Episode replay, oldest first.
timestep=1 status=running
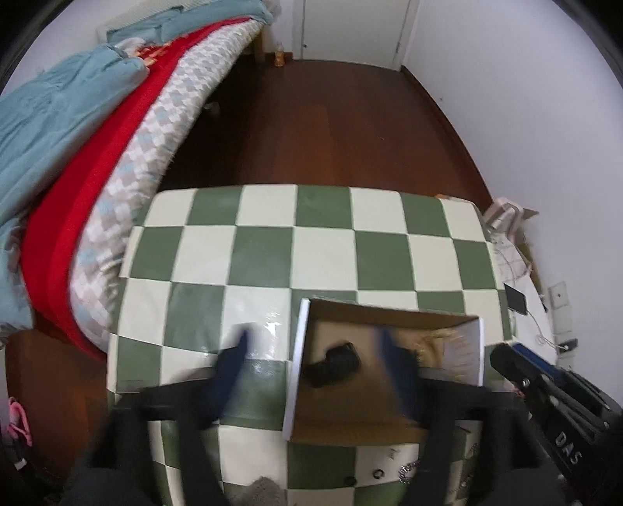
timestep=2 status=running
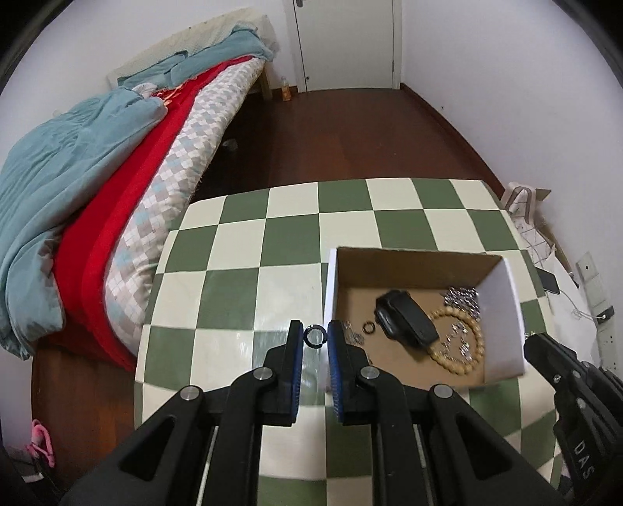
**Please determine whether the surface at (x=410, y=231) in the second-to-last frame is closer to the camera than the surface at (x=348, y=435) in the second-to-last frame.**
No.

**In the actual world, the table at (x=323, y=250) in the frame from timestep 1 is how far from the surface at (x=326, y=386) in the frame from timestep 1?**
Taking depth into account, the table at (x=323, y=250) in the frame from timestep 1 and the surface at (x=326, y=386) in the frame from timestep 1 are 157mm apart.

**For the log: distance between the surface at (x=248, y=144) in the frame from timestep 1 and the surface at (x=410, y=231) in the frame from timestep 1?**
As the crow flies, the surface at (x=248, y=144) in the frame from timestep 1 to the surface at (x=410, y=231) in the frame from timestep 1 is 934mm.

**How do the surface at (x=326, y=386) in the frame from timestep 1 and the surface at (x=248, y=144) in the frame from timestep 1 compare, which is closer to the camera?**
Between the surface at (x=326, y=386) in the frame from timestep 1 and the surface at (x=248, y=144) in the frame from timestep 1, the lens is nearest to the surface at (x=326, y=386) in the frame from timestep 1.

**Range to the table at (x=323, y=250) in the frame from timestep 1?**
The camera sees the table at (x=323, y=250) in the frame from timestep 1 at a depth of 287mm.

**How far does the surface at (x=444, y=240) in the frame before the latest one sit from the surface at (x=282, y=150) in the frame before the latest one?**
The distance from the surface at (x=282, y=150) in the frame before the latest one to the surface at (x=444, y=240) in the frame before the latest one is 862mm.

